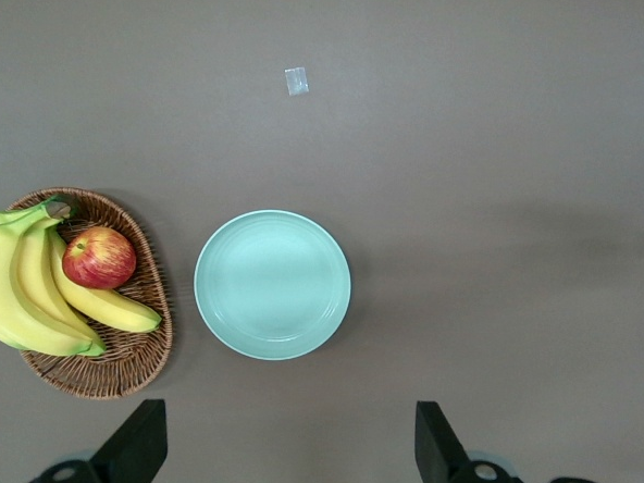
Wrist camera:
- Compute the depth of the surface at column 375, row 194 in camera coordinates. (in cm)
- That's 53.9 centimetres.
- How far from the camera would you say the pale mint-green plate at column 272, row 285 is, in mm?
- 554 millimetres.
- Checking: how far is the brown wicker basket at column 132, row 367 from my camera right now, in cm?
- That's 56.0 centimetres.
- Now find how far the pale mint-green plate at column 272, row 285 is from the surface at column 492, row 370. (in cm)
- Looks like 32.7 centimetres.
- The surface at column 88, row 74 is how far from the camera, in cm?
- That's 50.9 centimetres.
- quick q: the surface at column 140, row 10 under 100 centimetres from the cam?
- Yes.
